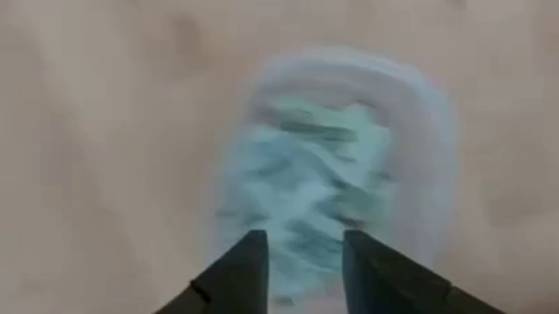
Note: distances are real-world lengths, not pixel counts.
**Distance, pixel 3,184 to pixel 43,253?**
4.3 cm.

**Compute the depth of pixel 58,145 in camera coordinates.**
22.6 cm.

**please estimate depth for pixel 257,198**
23.5 cm.

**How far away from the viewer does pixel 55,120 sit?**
22.4 cm.

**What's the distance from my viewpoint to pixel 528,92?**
23.6 cm.

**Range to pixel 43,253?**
23.7 cm.

